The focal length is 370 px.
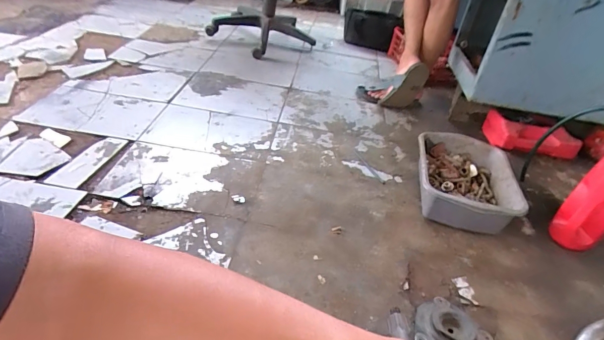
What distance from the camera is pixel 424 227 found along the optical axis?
95.1cm

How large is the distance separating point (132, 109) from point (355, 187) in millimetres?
734

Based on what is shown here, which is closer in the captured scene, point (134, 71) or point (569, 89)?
point (569, 89)

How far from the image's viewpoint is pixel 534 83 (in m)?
1.062

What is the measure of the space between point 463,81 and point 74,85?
48.50 inches

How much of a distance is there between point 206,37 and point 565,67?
1.277 meters

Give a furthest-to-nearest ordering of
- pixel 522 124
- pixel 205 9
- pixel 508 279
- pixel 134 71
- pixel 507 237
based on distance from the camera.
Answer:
pixel 205 9
pixel 134 71
pixel 522 124
pixel 507 237
pixel 508 279

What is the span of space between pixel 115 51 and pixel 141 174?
1.980 feet

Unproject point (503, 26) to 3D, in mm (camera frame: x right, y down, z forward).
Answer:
(511, -362, 937)

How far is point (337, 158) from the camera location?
1.129 m

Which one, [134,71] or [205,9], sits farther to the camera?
[205,9]

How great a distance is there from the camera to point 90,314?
18.2 centimetres

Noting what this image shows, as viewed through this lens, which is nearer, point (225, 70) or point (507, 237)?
point (507, 237)

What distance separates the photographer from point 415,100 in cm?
131.9

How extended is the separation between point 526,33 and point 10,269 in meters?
1.126

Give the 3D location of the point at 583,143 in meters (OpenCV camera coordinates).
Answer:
(0.888, -0.083, 1.167)

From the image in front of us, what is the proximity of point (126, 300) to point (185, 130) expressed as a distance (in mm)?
1011

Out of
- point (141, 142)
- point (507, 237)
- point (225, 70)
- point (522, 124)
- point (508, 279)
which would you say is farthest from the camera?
point (225, 70)

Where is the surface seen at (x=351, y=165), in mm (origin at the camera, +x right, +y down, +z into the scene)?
(149, -13, 1121)

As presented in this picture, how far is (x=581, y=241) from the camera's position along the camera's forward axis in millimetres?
903

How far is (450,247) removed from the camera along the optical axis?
0.902 m

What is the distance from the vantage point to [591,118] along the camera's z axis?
42.84 inches

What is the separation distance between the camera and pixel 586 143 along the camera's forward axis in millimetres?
1167
